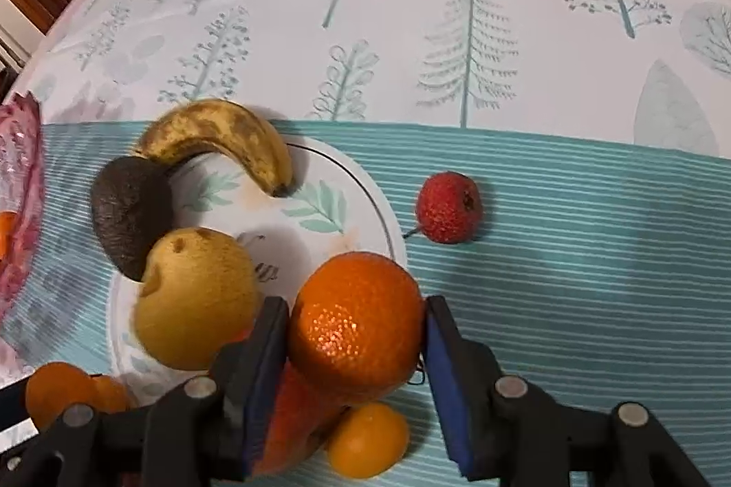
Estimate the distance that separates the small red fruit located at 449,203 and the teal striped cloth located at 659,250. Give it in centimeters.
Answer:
Approximately 11.5 centimeters.
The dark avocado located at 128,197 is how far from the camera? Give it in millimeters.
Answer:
Somewhere near 222 millimeters.
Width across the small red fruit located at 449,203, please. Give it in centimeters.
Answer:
roughly 3.1 centimeters
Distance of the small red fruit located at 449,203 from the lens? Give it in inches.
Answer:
7.1 inches or so.
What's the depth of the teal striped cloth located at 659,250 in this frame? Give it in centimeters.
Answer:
16.9 centimeters from the camera.
